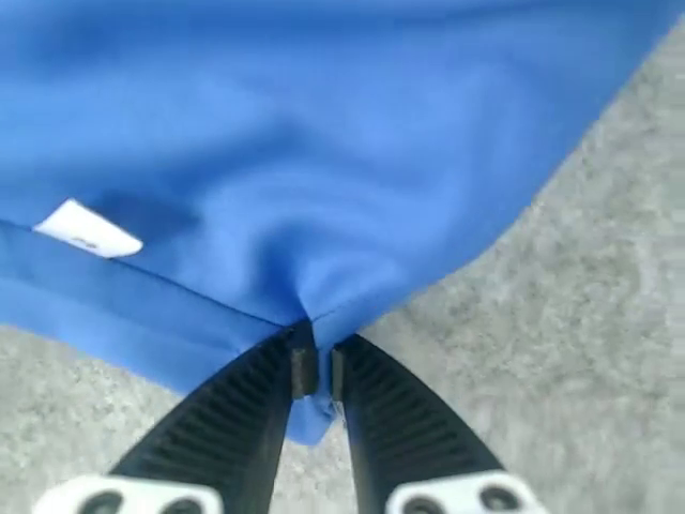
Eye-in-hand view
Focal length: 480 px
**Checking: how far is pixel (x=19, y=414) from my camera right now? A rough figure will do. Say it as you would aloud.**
fourteen centimetres

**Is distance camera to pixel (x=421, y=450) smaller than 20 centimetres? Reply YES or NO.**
YES

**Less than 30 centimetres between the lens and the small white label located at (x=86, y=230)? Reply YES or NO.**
YES

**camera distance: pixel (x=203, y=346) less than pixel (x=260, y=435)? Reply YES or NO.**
NO

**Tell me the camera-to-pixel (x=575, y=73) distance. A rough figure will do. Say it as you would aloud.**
ten centimetres

